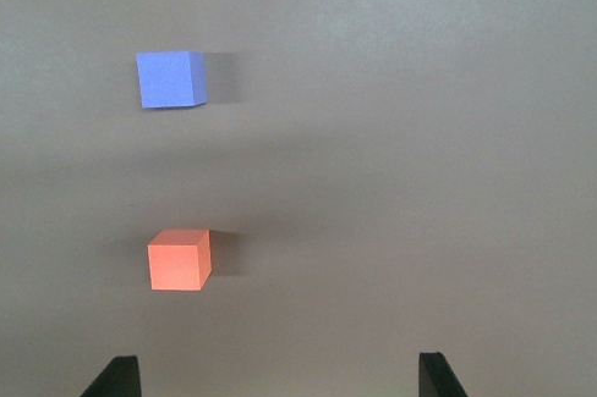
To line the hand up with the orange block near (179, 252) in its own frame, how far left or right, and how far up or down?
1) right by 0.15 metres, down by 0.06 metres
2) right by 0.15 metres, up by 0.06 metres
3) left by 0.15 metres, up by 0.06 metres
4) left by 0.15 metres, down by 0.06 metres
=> 4
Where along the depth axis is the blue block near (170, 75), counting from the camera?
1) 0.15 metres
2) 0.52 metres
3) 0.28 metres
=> 2
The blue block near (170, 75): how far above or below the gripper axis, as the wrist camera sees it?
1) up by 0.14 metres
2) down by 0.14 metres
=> 1
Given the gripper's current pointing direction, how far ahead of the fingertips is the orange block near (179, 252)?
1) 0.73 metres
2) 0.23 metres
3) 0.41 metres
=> 3
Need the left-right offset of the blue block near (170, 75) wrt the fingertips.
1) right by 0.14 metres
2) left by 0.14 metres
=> 2
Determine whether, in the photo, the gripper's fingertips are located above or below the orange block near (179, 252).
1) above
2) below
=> 2
